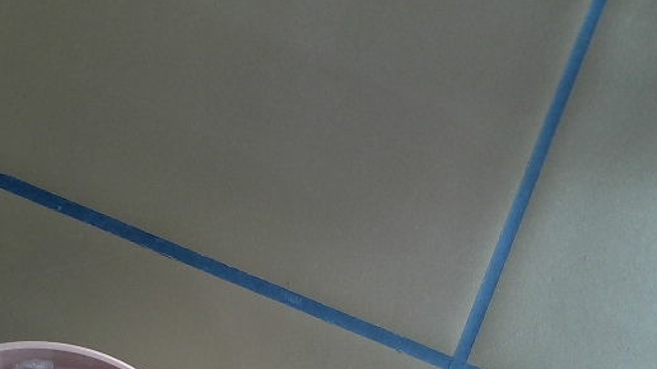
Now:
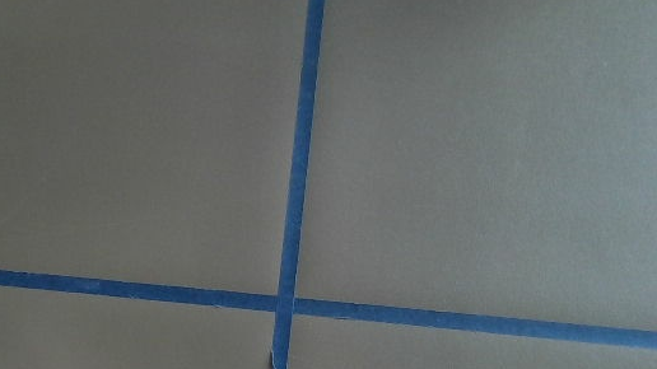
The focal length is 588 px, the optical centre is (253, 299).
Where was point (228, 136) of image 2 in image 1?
[450, 205]
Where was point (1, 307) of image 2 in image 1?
[207, 294]
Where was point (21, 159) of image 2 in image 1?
[260, 163]
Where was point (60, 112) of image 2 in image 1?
[308, 132]
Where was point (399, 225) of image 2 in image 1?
[566, 328]
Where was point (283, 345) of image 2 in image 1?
out of view
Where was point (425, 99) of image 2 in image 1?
[617, 229]
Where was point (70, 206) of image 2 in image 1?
[294, 222]
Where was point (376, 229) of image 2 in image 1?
[548, 325]
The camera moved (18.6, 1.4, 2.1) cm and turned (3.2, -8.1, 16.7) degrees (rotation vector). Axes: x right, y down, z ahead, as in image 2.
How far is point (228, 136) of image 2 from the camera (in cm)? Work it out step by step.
Same point in image 1: (450, 205)
Lens distortion: small
With the camera's turn undone = (450, 205) rotated by (-3.2, 8.1, -16.7) degrees = (511, 166)
Parallax in x = 511 - 228 = 283 px
Pixels from centre = 511 - 253 = 258 px
Depth = (focal length * move right - pixels from centre * move ahead) / parallax = (588 * 18.6 - 258 * 2.1) / 283 = (10936.8 - 541.8) / 283 = 10395 / 283 = 36.7 cm
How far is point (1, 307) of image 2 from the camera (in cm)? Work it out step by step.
Same point in image 1: (207, 294)
Lens distortion: small
With the camera's turn undone = (207, 294) rotated by (-3.2, 8.1, -16.7) degrees = (294, 328)
Parallax in x = 294 - 1 = 293 px
Pixels from centre = 294 - 253 = 41 px
Depth = (focal length * move right - pixels from centre * move ahead) / parallax = (588 * 18.6 - 41 * 2.1) / 293 = (10936.8 - 86.1) / 293 = 10850.7 / 293 = 37.0 cm
